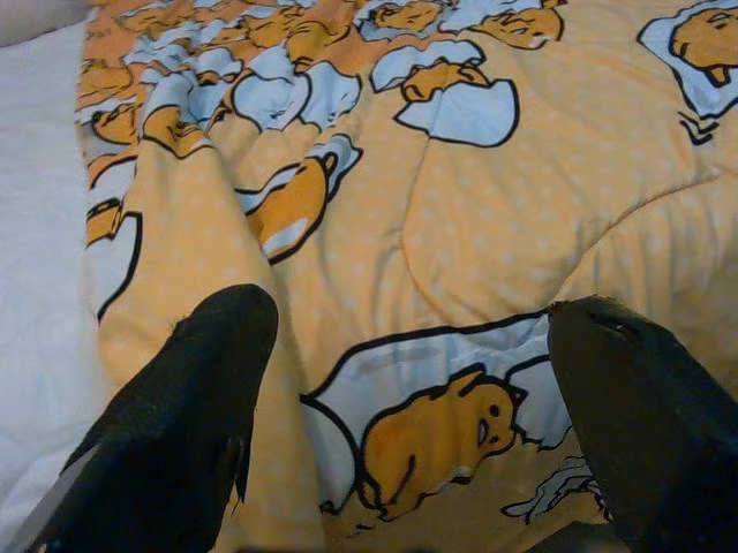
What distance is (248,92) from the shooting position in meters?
0.57

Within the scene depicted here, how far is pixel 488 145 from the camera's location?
1.408ft

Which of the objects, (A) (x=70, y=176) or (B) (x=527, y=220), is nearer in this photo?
(B) (x=527, y=220)

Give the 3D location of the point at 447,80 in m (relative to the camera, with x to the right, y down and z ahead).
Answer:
(0.084, -0.217, 0.517)

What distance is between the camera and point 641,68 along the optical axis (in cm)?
46.8

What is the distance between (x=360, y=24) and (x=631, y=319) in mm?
724

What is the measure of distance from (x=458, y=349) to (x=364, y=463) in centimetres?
10.9

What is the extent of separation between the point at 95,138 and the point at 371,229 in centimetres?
41.9

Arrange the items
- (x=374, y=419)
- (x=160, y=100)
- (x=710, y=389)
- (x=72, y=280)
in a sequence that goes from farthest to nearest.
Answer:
1. (x=160, y=100)
2. (x=72, y=280)
3. (x=374, y=419)
4. (x=710, y=389)

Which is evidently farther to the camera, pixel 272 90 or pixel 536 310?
pixel 272 90

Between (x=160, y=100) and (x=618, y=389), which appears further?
(x=160, y=100)

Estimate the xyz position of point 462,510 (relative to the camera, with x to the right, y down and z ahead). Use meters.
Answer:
(0.084, 0.218, 0.428)

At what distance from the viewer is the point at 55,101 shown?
28.36 inches

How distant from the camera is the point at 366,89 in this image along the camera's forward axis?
1.754ft

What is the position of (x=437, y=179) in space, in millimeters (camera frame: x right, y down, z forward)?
(57, -84, 408)

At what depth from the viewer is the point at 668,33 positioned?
0.50 meters

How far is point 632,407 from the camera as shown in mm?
71

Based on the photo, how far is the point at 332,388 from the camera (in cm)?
33.1

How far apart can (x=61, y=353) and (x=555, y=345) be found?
1.274 feet

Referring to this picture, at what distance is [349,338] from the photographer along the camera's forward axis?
13.21 inches

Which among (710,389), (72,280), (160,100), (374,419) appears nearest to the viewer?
(710,389)

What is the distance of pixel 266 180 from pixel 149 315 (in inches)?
6.97

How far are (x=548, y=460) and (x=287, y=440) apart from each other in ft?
0.81
